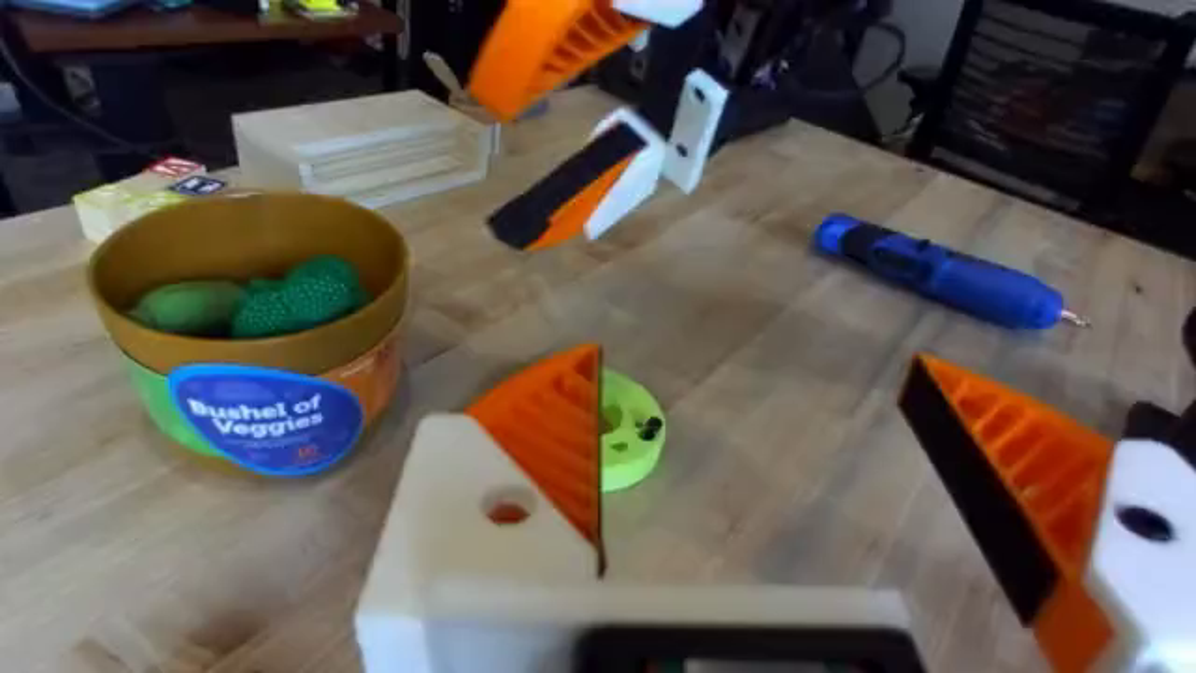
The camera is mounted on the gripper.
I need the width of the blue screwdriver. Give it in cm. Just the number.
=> 4.5
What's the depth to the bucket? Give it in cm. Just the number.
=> 29.7
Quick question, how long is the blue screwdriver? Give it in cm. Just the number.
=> 25.0
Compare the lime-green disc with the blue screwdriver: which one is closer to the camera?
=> lime-green disc
